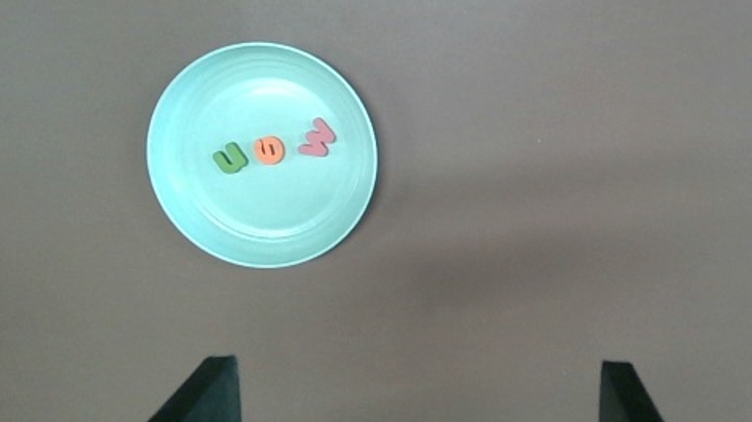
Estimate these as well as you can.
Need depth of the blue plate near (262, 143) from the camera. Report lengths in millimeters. 546 millimetres
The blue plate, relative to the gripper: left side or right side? left
